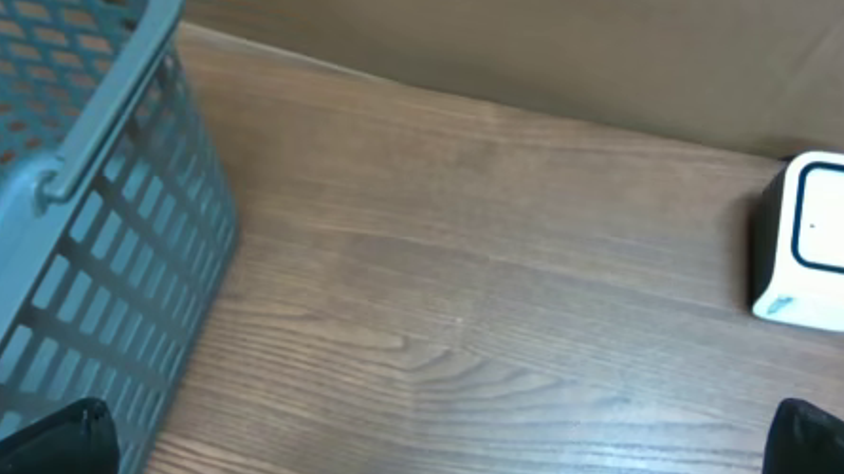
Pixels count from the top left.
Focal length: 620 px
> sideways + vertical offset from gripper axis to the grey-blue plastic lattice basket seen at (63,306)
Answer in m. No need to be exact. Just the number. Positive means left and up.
+0.19, -0.10
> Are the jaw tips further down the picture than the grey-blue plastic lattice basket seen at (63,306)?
yes
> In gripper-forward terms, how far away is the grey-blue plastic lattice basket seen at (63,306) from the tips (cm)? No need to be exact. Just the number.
19
